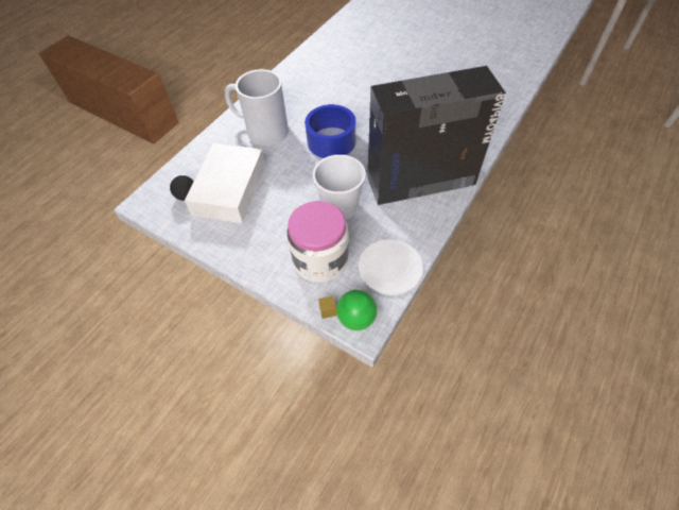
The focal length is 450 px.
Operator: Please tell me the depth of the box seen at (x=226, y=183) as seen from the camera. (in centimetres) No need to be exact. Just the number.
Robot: 74
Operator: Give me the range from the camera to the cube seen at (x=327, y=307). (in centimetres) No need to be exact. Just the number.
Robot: 63
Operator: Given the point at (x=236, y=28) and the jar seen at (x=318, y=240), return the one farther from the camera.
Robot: point at (x=236, y=28)
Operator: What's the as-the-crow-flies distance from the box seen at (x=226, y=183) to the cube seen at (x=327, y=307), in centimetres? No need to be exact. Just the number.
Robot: 28
